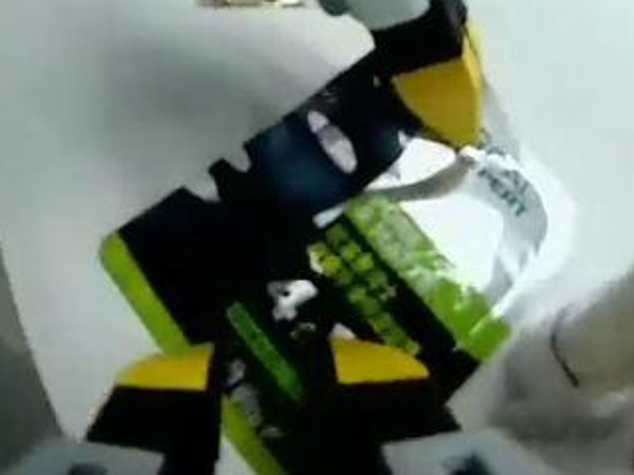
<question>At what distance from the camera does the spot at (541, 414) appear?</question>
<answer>Measured from the camera, the spot at (541, 414) is 10.4 cm away.</answer>
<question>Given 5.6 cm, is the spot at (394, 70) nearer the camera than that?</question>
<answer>nope</answer>
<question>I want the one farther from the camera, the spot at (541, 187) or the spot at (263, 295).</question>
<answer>Comparing the spot at (541, 187) with the spot at (263, 295), the object at greater depth is the spot at (541, 187).</answer>
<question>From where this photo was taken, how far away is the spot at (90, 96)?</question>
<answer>The distance between the lens and the spot at (90, 96) is 17.0 cm.</answer>
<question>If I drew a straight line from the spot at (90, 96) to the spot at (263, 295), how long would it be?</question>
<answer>Straight-line distance, the spot at (90, 96) to the spot at (263, 295): 12.8 cm.</answer>
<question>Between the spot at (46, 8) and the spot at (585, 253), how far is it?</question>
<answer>In the real scene, the spot at (585, 253) and the spot at (46, 8) are separated by 33.0 cm, point to point.</answer>
